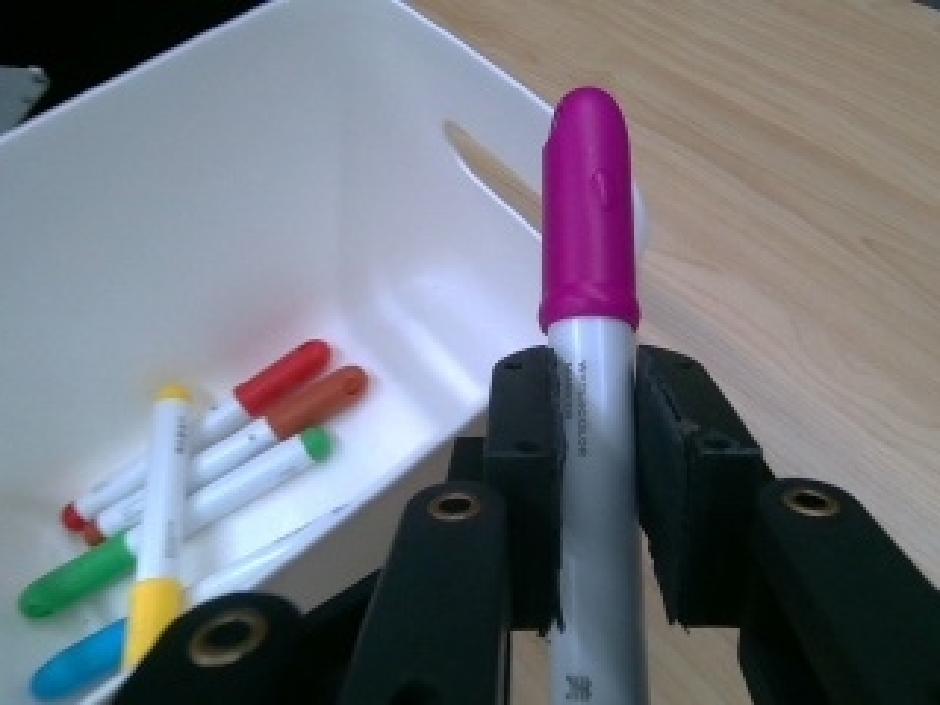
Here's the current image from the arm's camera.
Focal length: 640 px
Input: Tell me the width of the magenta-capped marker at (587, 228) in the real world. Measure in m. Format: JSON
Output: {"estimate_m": 0.016}
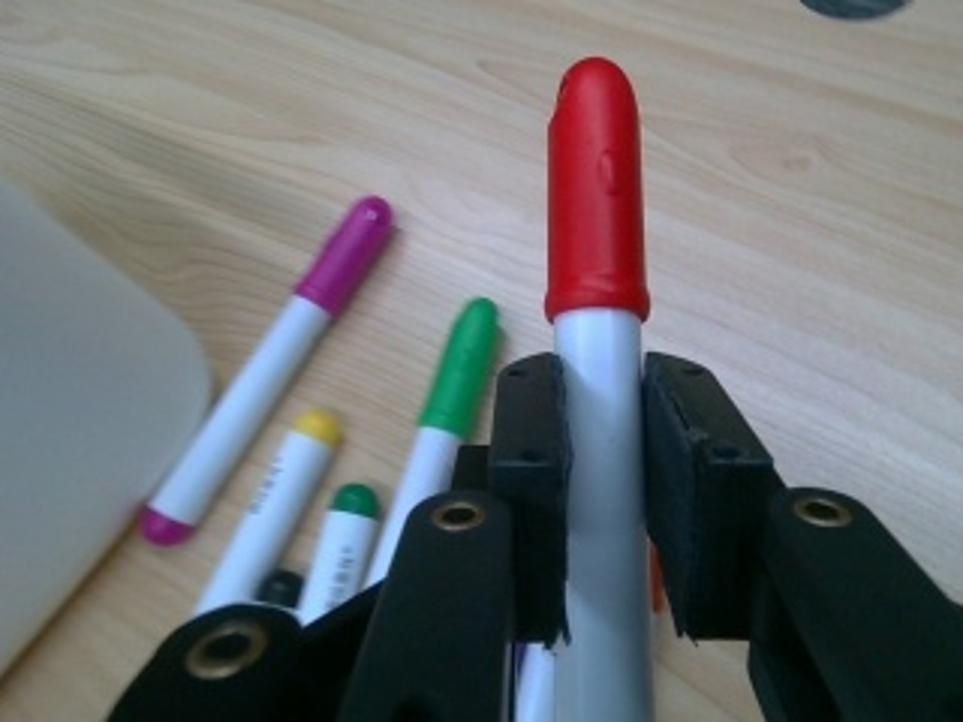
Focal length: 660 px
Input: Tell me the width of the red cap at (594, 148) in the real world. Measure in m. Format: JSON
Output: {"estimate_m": 0.016}
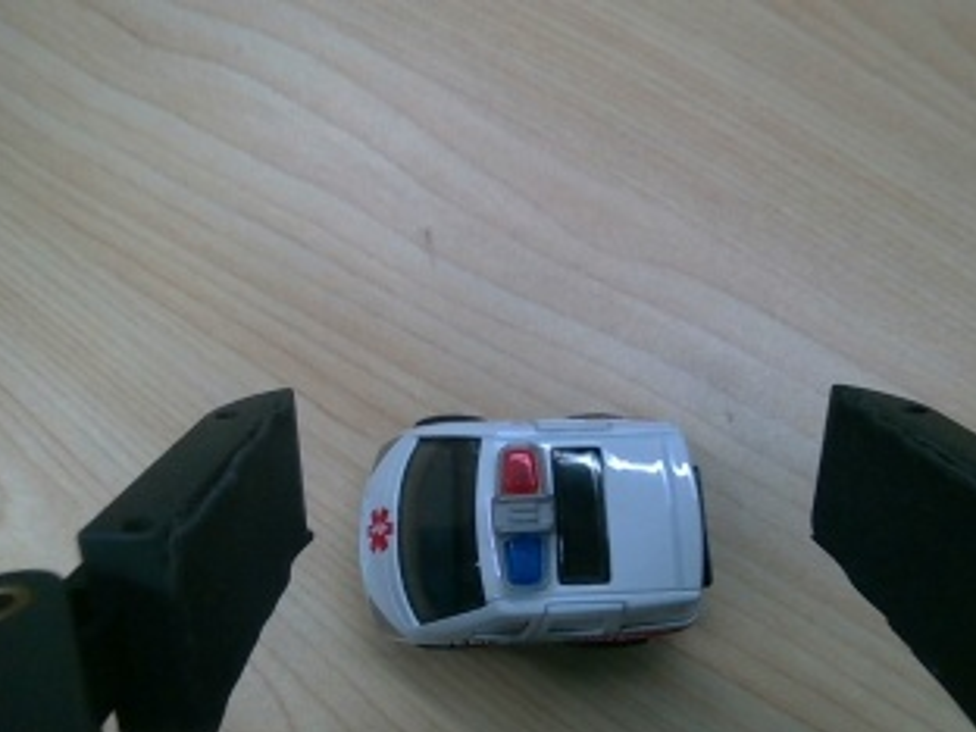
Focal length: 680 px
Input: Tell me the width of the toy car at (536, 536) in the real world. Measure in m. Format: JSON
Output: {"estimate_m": 0.036}
